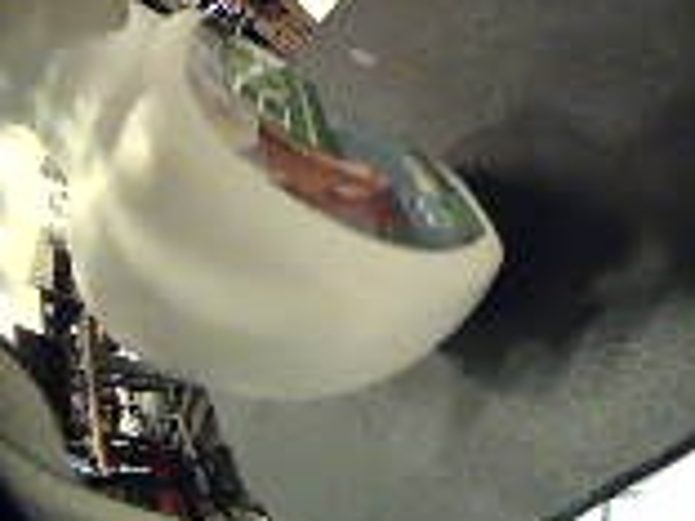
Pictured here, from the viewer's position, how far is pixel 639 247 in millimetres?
107

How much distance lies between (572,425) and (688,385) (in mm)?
53

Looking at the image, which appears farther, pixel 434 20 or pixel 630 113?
pixel 434 20

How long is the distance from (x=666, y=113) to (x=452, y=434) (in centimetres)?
19.8

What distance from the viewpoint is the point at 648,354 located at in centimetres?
10.3

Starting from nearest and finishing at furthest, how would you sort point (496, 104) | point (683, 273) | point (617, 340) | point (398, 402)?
point (683, 273), point (617, 340), point (496, 104), point (398, 402)

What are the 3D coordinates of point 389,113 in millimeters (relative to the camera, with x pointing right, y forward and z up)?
(26, 237, 107)

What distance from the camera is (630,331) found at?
0.110 metres

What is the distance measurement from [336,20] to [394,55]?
15.1 centimetres

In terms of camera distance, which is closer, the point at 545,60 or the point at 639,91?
the point at 639,91

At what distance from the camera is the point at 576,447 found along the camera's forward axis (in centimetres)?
12.3

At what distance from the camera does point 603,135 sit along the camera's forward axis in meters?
0.120

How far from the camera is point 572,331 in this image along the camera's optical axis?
0.423ft

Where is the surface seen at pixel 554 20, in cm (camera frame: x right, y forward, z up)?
(11.8, 14.2, 14.8)

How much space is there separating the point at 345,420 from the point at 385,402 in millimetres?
39

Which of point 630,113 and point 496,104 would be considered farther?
point 496,104

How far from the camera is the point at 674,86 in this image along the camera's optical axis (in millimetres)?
90

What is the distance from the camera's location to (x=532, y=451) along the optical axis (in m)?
0.139

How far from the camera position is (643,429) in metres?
0.102

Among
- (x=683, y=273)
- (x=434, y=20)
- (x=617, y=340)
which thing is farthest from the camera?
(x=434, y=20)

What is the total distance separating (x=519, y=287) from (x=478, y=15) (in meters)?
0.198

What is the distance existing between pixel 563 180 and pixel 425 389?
0.134 metres

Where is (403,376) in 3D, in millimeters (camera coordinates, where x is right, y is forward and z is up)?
(27, 197, -66)
